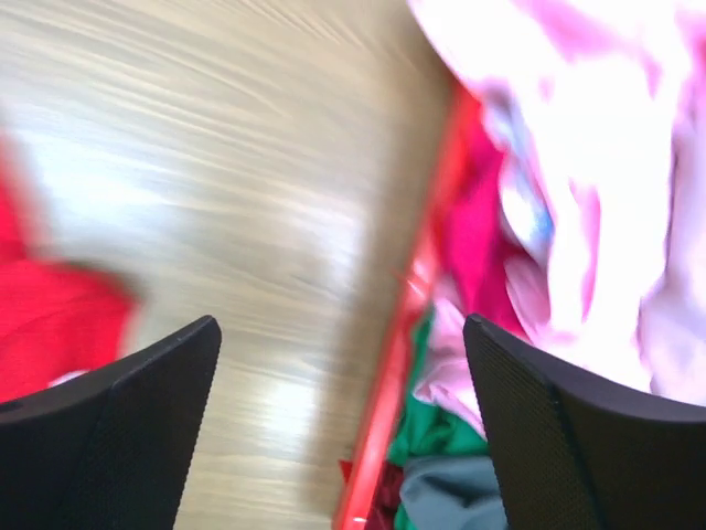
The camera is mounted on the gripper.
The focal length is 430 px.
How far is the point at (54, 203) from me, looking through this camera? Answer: The depth is 28.3cm.
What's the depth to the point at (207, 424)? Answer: The point at (207, 424) sits about 31.1cm away.
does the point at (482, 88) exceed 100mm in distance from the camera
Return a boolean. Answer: true
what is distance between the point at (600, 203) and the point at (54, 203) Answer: 33.0cm
